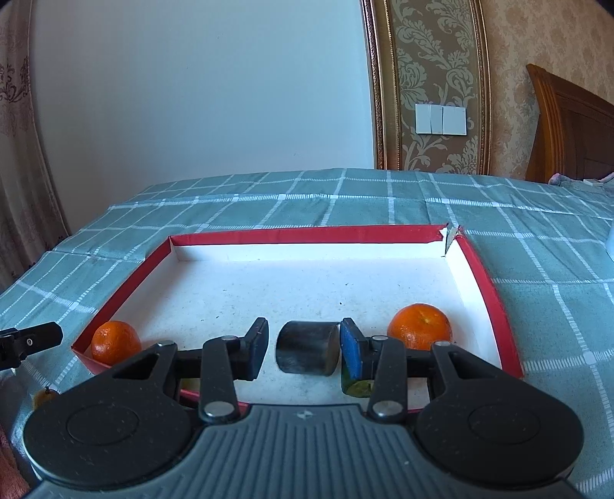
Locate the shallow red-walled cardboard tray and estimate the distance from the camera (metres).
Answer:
(302, 235), 0.298 metres

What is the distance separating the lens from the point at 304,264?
294 mm

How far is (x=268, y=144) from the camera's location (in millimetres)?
815

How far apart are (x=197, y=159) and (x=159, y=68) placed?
35.1cm

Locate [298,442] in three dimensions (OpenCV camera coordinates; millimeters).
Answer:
(-1, 35, 47)

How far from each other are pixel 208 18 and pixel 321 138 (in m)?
0.542

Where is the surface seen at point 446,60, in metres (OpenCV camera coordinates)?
(0.417, -0.576, 0.620)

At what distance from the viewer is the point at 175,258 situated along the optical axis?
1.068 ft

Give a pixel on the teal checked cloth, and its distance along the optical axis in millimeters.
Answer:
[537, 269], 244 millimeters

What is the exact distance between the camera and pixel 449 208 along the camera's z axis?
38.9 cm

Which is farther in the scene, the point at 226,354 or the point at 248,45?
the point at 248,45

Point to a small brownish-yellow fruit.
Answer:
(41, 397)

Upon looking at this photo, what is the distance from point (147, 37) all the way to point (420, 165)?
979 millimetres

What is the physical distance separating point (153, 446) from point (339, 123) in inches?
33.53

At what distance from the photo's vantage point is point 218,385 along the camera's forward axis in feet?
0.214

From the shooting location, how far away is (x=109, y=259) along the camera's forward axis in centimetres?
36.5

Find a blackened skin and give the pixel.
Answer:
(307, 352)

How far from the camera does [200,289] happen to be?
10.92 inches

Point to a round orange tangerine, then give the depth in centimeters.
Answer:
(419, 331), 16.4 centimeters

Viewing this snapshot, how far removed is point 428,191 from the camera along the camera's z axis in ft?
1.484

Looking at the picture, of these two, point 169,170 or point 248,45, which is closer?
point 248,45

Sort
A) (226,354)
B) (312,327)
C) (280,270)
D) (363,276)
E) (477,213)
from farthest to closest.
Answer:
(477,213)
(280,270)
(363,276)
(312,327)
(226,354)
